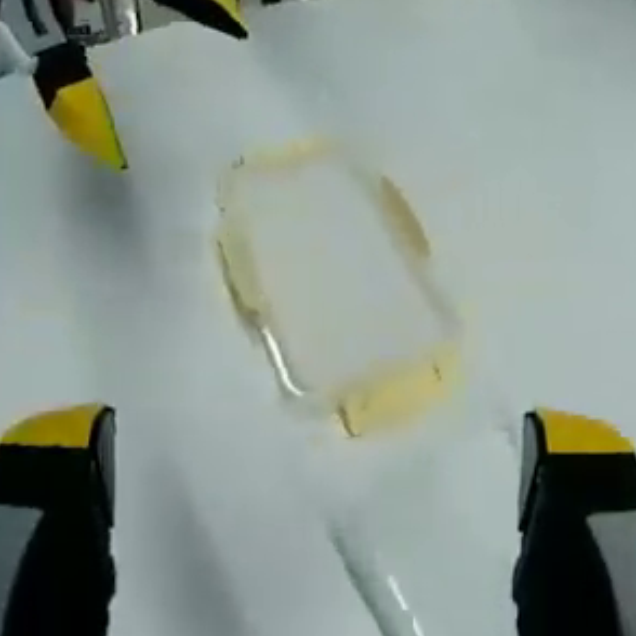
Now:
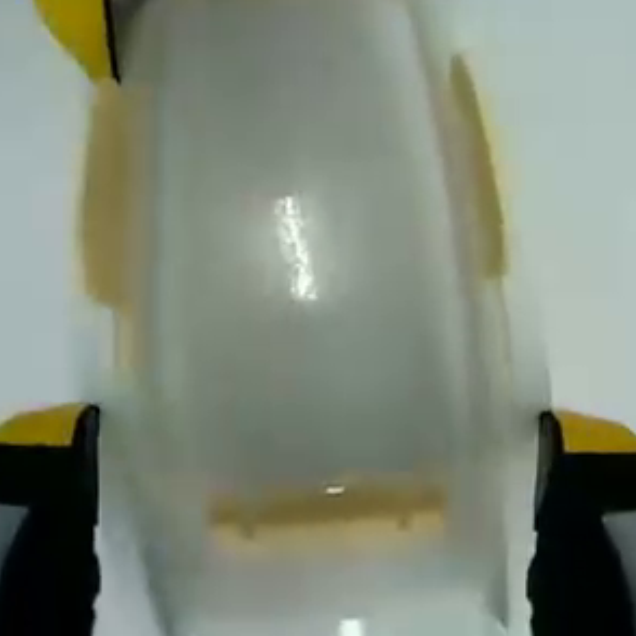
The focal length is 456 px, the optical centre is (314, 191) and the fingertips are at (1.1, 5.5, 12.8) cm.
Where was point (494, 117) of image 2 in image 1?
[418, 206]
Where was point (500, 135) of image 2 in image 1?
[426, 215]
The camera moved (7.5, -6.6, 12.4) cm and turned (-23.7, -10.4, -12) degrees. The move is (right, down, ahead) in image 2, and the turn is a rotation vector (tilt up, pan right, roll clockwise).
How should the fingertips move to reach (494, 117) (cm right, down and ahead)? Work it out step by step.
In image 1: (418, 206)
Lens distortion: large, but it has little effect on this depth
With the camera's turn undone = (418, 206) rotated by (23.7, 10.4, 12) degrees = (536, 39)
Parallax in y = 39 − 117 = -78 px
Pixels from centre = 39 − 191 = -152 px
Depth = (focal length × move down − pixels from centre × move ahead) ÷ parallax = (456 × (-6.6) − (-152) × 12.4) ÷ (-78) = (-3009.6 − (-1884.8)) ÷ (-78) = -1124.8 ÷ (-78) = 14.4 cm
Right of the camera ≈ 6.1 cm
Down from the camera ≈ -2.5 cm
Offset = (right, down, depth) − fingertips = (6.1, -2.5, 14.4) − (1.1, 5.5, 12.8) = (5.0, -8.0, 1.6) cm
Between the fingers? no
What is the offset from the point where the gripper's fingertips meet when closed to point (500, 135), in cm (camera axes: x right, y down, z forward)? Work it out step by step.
In image 1: (426, 215)
Lens distortion: small
With the camera's turn undone = (426, 215) rotated by (23.7, 10.4, 12) degrees = (542, 51)
Parallax in y = 51 − 135 = -84 px
Pixels from centre = 51 − 191 = -140 px
Depth = (focal length × move down − pixels from centre × move ahead) ÷ parallax = (456 × (-6.6) − (-140) × 12.4) ÷ (-84) = (-3009.6 − (-1736)) ÷ (-84) = -1273.6 ÷ (-84) = 15.2 cm
Right of the camera ≈ 6.6 cm
Down from the camera ≈ -2.0 cm
Offset = (right, down, depth) − fingertips = (6.6, -2.0, 15.2) − (1.1, 5.5, 12.8) = (5.5, -7.5, 2.4) cm
Between the fingers? no
